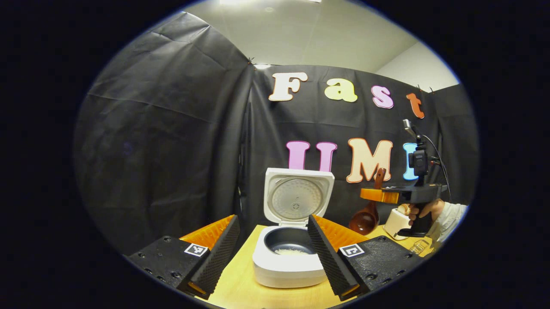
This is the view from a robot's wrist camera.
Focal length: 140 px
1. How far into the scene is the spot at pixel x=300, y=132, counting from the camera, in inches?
32.9 inches
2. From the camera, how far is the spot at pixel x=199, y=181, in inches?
20.9 inches
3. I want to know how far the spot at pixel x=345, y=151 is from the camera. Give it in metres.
0.736 metres
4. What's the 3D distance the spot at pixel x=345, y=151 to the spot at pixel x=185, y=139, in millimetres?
821 millimetres
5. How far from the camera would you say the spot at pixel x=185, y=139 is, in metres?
0.448 metres
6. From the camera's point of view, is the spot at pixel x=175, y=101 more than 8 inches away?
Yes
